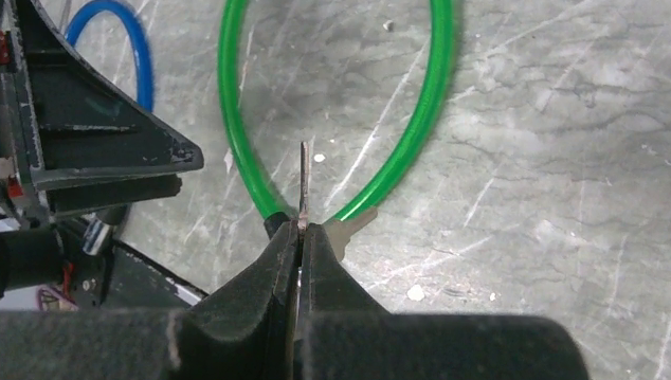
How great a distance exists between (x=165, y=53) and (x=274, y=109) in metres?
0.14

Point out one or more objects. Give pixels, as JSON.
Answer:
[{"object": "key", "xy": [304, 181]}]

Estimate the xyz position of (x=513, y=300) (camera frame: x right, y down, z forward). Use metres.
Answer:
(0.092, 0.057, 0.243)

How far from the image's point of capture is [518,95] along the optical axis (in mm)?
237

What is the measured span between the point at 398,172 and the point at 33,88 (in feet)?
0.63

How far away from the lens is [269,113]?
333mm

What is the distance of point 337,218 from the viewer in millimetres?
291

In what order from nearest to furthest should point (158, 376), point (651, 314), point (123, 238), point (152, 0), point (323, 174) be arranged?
point (158, 376) → point (651, 314) → point (323, 174) → point (152, 0) → point (123, 238)

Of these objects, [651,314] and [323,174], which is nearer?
[651,314]

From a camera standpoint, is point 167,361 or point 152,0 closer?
point 167,361

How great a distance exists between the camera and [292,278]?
0.10m

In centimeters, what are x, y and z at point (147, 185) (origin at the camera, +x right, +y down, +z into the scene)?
(-12.1, -0.3, 29.1)

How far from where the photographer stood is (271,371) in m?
0.06

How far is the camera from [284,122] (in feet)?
1.07

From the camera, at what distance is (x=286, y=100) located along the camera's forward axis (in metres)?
0.32

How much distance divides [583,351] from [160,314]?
243mm

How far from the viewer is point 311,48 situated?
310 mm

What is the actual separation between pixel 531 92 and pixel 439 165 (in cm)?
6.1
